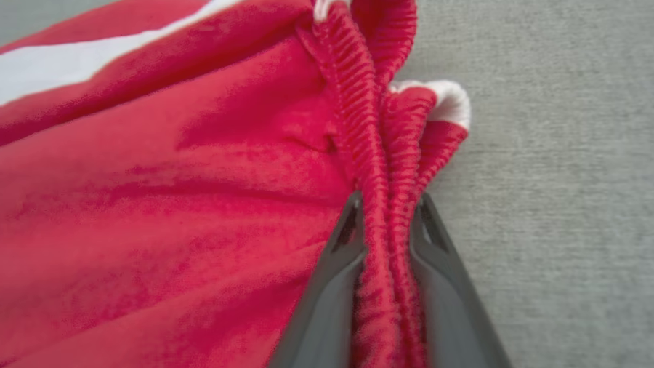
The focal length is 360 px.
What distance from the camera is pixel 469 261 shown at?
91 mm

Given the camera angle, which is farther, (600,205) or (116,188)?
(116,188)

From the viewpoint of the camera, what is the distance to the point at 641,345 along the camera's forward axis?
0.072m

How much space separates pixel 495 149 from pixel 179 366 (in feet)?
0.341

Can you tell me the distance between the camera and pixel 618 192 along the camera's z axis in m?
0.089

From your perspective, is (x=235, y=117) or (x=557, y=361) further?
(x=235, y=117)

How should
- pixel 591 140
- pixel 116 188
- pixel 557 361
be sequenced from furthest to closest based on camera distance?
pixel 116 188
pixel 591 140
pixel 557 361

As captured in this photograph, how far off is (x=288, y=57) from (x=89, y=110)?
0.260 ft

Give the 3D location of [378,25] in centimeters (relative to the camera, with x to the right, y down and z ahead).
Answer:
(1.7, -5.3, 11.7)

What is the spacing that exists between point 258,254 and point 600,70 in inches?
4.97

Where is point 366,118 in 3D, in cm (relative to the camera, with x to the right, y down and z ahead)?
(1.1, -1.8, 9.8)

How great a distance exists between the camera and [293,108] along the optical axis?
12.5 cm

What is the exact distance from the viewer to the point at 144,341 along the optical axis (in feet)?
0.317

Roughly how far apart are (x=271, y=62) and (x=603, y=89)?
4.37 inches

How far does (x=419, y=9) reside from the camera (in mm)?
148

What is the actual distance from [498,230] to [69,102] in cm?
15.6

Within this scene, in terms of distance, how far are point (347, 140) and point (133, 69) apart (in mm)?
88

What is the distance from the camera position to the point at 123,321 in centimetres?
10.1

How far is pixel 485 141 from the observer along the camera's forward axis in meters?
0.107

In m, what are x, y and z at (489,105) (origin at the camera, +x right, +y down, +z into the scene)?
(0.054, -0.026, 0.113)

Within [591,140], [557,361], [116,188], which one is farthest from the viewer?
[116,188]

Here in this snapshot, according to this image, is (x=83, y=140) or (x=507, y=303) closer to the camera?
(x=507, y=303)

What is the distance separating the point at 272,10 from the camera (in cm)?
12.2
